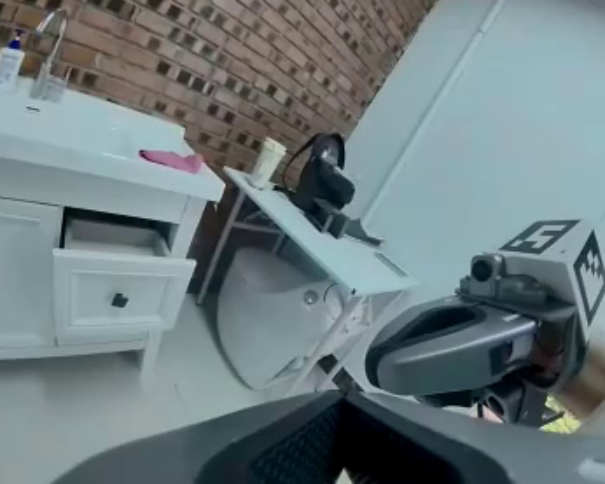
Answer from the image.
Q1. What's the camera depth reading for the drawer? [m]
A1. ~0.525m.

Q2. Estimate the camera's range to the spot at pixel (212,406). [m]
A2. ~0.930m.

